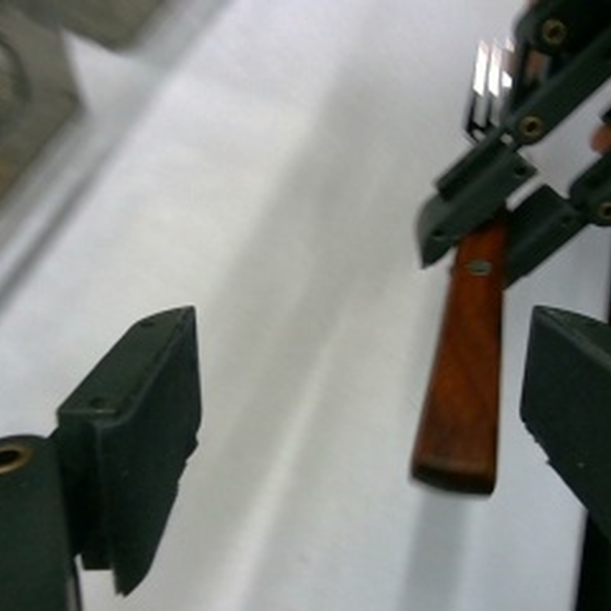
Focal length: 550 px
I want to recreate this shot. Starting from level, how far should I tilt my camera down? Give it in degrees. 62°
